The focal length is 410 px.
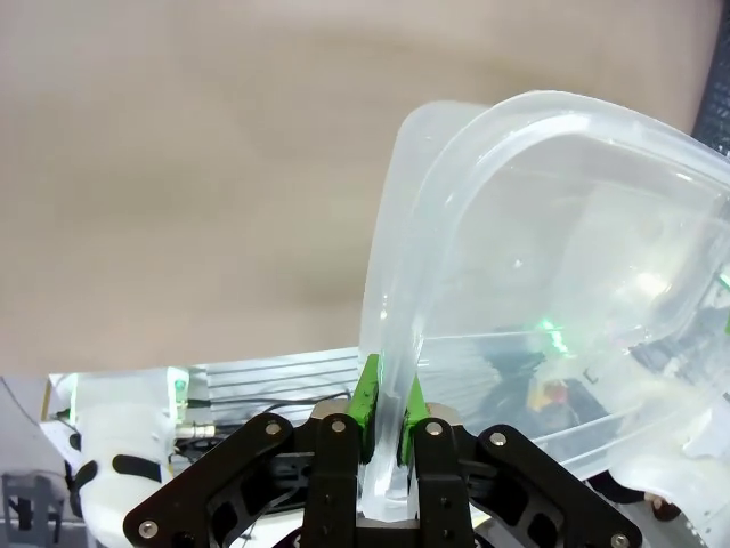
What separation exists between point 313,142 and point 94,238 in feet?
0.59

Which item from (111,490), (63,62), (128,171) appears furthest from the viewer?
(111,490)

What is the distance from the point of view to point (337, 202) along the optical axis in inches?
12.63

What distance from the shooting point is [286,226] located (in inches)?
12.50

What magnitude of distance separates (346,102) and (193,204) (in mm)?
132

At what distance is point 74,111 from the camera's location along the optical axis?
8.12 inches

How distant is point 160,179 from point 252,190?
2.69 inches

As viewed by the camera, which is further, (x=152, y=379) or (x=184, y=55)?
(x=152, y=379)

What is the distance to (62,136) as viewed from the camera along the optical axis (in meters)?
0.21

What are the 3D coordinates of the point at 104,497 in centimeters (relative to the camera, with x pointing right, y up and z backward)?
(-26.4, -22.0, -31.8)

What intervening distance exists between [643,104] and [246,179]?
0.44 m

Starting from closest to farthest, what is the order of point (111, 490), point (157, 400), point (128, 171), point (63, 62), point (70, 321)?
point (63, 62), point (128, 171), point (70, 321), point (111, 490), point (157, 400)

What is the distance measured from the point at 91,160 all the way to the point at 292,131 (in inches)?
5.67

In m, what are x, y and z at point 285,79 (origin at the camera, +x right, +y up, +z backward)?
(-0.053, 0.134, -0.251)

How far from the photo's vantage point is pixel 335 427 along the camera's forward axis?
0.372 ft

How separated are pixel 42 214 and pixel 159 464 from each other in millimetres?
296

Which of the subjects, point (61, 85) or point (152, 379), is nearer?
point (61, 85)

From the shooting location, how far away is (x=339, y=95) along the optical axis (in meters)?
0.27

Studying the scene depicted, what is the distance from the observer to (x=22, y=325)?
0.883 ft

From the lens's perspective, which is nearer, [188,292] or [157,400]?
[188,292]

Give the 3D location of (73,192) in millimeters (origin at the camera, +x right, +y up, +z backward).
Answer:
(-205, 61, -235)

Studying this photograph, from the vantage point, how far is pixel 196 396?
54.2 centimetres

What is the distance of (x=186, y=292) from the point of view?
1.041 feet
